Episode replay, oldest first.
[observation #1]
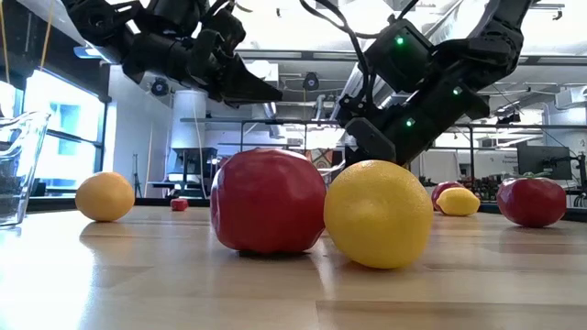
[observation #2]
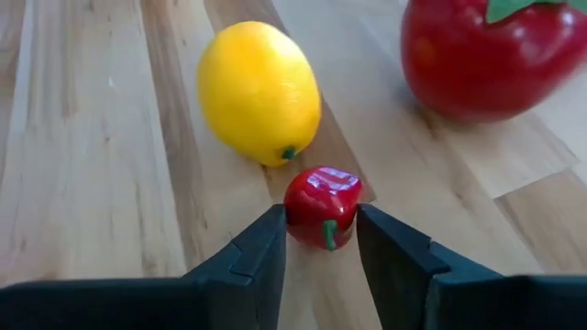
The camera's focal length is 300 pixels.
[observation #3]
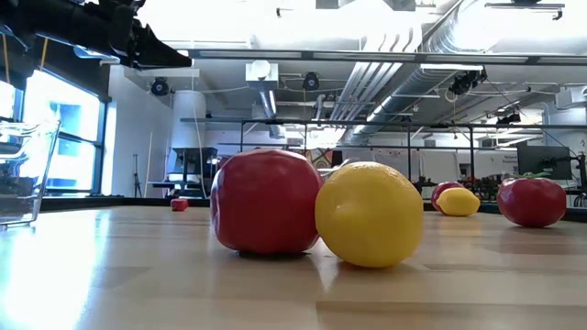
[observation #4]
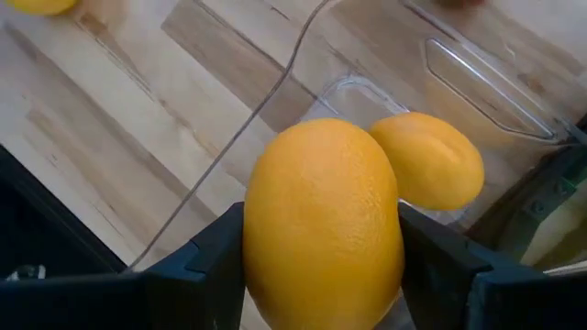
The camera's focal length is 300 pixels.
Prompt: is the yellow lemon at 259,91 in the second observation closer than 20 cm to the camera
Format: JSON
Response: {"estimate": true}

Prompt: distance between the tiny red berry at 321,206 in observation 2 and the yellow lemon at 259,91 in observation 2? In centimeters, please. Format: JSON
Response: {"estimate_cm": 5.0}

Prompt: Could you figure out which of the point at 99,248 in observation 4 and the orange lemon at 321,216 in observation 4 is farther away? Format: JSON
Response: {"estimate": "point at 99,248 in observation 4"}

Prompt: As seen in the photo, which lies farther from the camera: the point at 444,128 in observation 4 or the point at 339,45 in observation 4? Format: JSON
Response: {"estimate": "point at 339,45 in observation 4"}

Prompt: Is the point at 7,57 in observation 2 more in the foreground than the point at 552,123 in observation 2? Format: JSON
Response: {"estimate": false}

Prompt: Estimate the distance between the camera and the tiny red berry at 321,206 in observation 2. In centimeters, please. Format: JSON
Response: {"estimate_cm": 10.5}

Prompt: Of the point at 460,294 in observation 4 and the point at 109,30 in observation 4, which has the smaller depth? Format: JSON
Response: {"estimate": "point at 460,294 in observation 4"}

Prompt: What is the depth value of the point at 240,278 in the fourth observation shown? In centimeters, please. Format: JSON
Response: {"estimate_cm": 8.2}

